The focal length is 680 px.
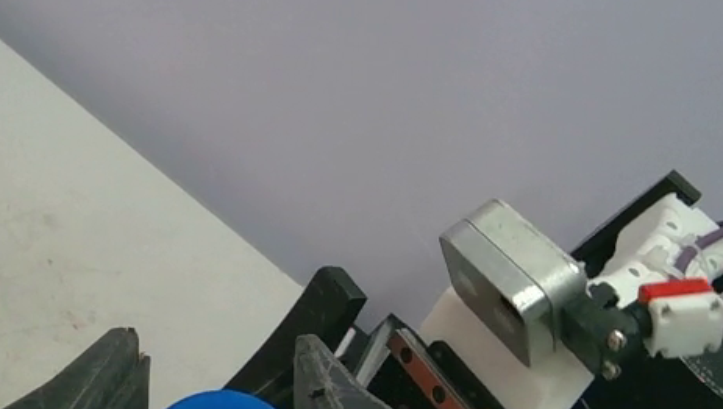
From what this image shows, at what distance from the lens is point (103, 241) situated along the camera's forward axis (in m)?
0.650

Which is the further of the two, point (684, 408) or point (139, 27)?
point (139, 27)

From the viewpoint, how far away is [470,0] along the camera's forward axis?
0.684m

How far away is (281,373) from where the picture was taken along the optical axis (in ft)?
0.840

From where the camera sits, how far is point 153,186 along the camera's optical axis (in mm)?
759

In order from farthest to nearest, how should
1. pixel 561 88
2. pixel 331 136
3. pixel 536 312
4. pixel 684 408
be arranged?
1. pixel 331 136
2. pixel 561 88
3. pixel 684 408
4. pixel 536 312

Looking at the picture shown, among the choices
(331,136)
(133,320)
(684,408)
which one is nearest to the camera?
(684,408)

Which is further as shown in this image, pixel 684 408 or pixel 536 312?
pixel 684 408

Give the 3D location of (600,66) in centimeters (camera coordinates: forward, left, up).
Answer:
(68.7, -21.6, 12.6)

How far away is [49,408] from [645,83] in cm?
68.2

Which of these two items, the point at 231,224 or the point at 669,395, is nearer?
the point at 669,395

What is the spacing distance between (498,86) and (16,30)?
602 mm

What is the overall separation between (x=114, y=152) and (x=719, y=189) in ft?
2.042

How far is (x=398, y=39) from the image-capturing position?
714 millimetres

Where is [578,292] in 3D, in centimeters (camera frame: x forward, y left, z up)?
(21.1, -6.3, -2.7)

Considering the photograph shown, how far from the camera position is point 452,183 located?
753 millimetres

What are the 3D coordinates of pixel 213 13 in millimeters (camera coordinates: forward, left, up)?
(756, 167, 212)

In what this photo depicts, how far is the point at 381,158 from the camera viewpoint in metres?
0.762

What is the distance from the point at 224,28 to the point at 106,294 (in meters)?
0.329

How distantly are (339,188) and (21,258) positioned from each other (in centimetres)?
36.2

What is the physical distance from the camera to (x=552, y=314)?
0.211 meters

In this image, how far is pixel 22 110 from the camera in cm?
71.6

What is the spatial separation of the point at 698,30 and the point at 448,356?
1.726ft
